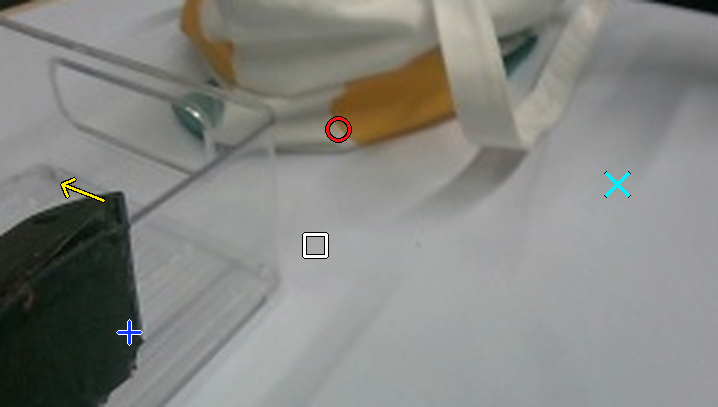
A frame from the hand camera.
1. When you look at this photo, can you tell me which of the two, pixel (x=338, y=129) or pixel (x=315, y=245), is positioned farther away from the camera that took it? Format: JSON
{"estimate": "pixel (x=338, y=129)"}
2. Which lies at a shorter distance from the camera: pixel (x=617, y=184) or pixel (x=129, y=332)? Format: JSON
{"estimate": "pixel (x=129, y=332)"}
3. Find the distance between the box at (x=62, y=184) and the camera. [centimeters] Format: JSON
{"estimate_cm": 31.1}
